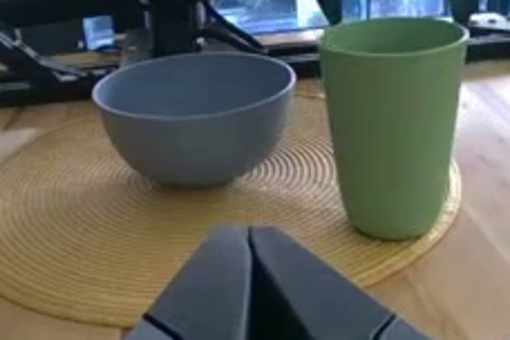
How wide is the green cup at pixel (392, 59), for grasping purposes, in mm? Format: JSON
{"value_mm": 68}
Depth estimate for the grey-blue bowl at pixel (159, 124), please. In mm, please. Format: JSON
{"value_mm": 465}
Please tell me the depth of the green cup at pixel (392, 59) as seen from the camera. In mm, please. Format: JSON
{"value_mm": 383}
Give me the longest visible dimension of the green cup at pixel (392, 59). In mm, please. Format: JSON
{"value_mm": 134}
